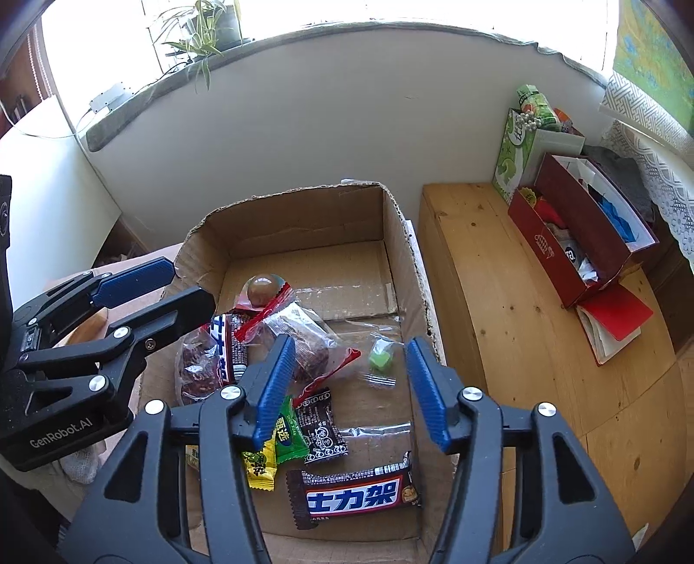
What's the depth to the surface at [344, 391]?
168 mm.

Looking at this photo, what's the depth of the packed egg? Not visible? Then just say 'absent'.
203 mm.

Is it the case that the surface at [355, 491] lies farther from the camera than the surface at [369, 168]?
No.

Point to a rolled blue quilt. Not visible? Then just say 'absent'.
absent

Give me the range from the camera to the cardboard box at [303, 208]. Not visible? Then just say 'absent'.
217 mm.

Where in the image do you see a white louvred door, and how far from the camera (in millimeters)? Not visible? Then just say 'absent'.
absent

